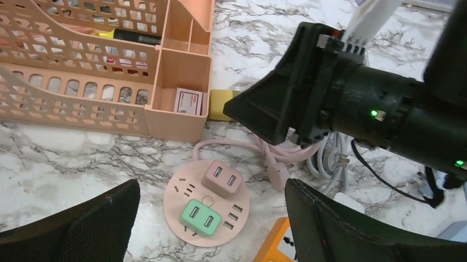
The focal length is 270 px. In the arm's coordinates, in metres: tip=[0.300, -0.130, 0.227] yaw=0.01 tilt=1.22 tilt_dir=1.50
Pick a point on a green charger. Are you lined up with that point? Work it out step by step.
Green charger: pixel (200, 219)
Going straight down, the gripper lands at: (189, 212)
Gap right in the picture ~ 0.012 m
Gap up in the picture ~ -0.006 m
Picture right, in the arm's axes = (cos(yaw), sin(yaw)) = (cos(0.01), sin(0.01)) = (1.000, 0.010)
Picture up, in the arm's axes = (-sin(yaw), cos(yaw)) = (-0.010, 1.000)
Move = gap right * picture right + gap up * picture up = 0.012 * (1.000, 0.010) + (-0.006) * (-0.010, 1.000) = (0.012, -0.006) m
Goal = tip + move = (0.300, -0.130) + (0.012, -0.006) = (0.312, -0.136) m
Distance to move = sqrt(0.012**2 + (-0.006)**2) = 0.013 m
Lined up (within 0.02 m)? 0.013 < 0.02, so yes
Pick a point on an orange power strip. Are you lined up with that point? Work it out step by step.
Orange power strip: pixel (276, 257)
Going straight down, the gripper lands at: (189, 212)
Gap right in the picture ~ 0.112 m
Gap up in the picture ~ -0.047 m
Picture right, in the arm's axes = (cos(yaw), sin(yaw)) = (cos(0.01), sin(0.01)) = (1.000, 0.010)
Picture up, in the arm's axes = (-sin(yaw), cos(yaw)) = (-0.010, 1.000)
Move = gap right * picture right + gap up * picture up = 0.112 * (1.000, 0.010) + (-0.047) * (-0.010, 1.000) = (0.112, -0.046) m
Goal = tip + move = (0.300, -0.130) + (0.112, -0.046) = (0.412, -0.176) m
Distance to move = sqrt(0.112**2 + (-0.046)**2) = 0.121 m
Lined up (within 0.02 m)? 0.121 >= 0.02, so no
